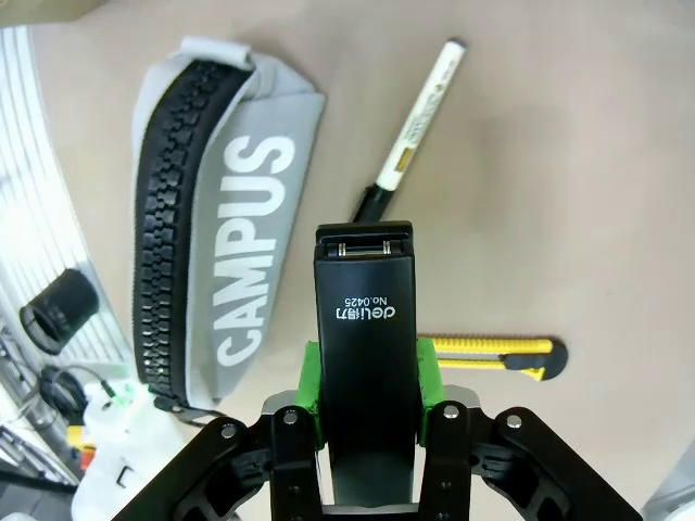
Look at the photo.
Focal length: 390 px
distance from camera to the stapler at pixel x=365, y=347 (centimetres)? The depth is 11.6 centimetres.
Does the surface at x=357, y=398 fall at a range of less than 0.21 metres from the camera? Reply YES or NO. YES
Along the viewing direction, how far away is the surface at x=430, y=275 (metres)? Roughly 0.247 metres from the viewpoint.
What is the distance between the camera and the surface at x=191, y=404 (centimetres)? It's roughly 22.2 centimetres from the lens.
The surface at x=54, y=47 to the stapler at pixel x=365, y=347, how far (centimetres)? Roughly 29.2 centimetres in a straight line.
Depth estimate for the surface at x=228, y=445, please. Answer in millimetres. Depth: 99 millimetres.
